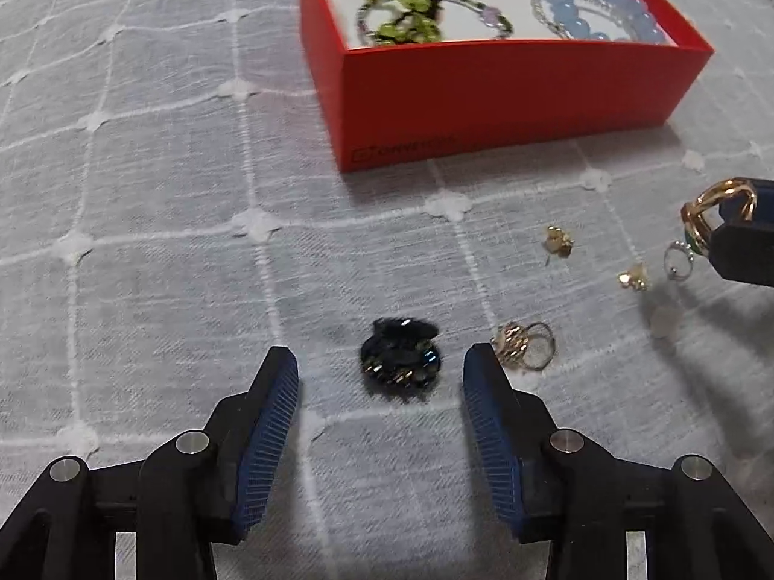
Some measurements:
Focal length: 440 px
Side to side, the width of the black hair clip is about 2.3 centimetres.
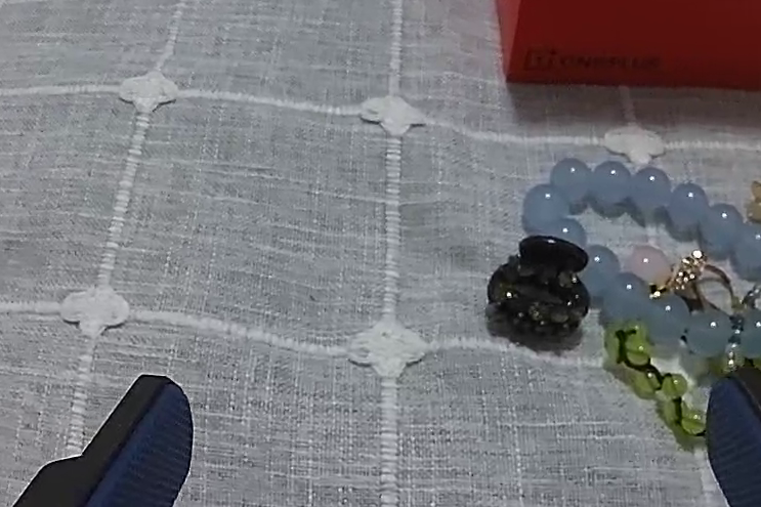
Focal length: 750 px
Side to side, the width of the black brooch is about 2.3 centimetres.
